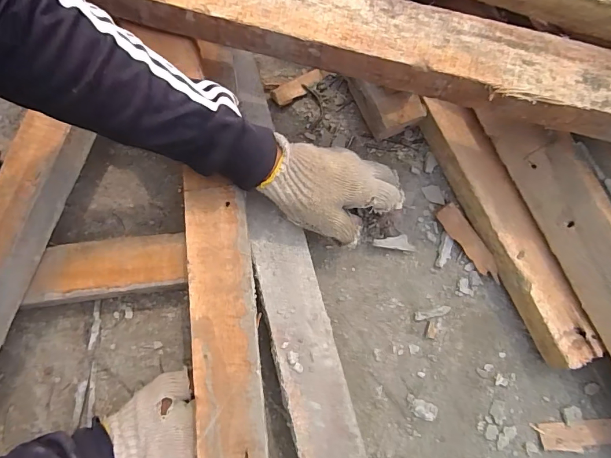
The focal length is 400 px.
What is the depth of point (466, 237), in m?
0.454
